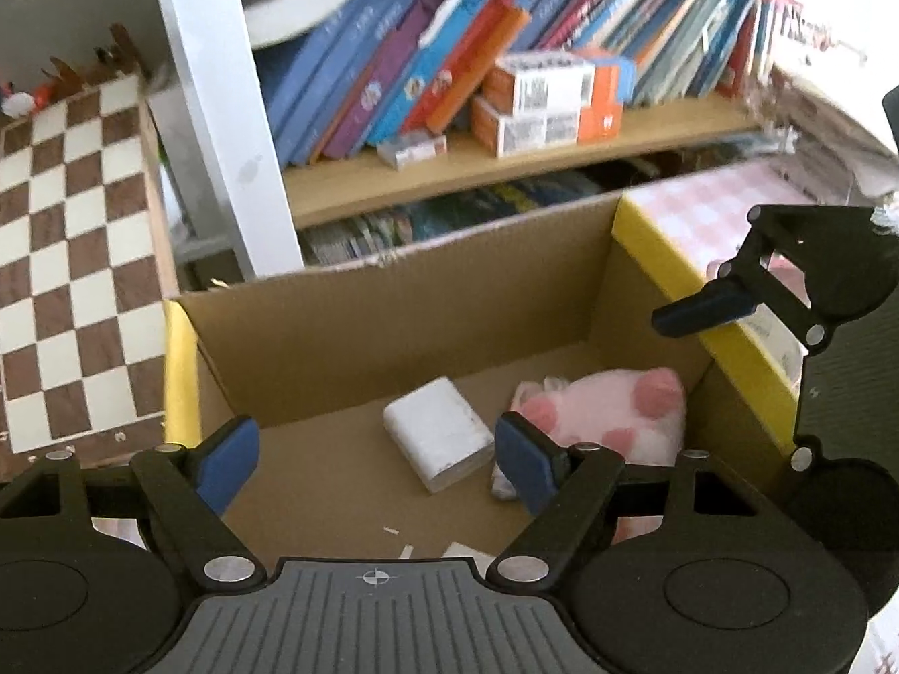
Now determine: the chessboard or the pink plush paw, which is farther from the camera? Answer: The chessboard.
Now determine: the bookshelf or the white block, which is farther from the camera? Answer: The bookshelf.
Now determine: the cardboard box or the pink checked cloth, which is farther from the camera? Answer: The pink checked cloth.
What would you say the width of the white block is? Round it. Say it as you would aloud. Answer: Four centimetres.
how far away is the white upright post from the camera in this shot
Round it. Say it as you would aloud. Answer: Twenty-six centimetres.
